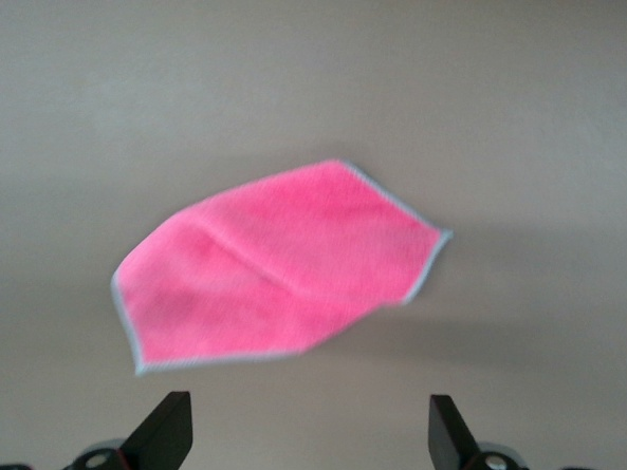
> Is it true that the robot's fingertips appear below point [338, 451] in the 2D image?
No.
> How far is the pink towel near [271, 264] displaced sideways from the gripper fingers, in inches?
Left: 1.6 inches.
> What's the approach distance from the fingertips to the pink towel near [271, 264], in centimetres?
14.8 centimetres.
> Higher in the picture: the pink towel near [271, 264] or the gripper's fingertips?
The pink towel near [271, 264].
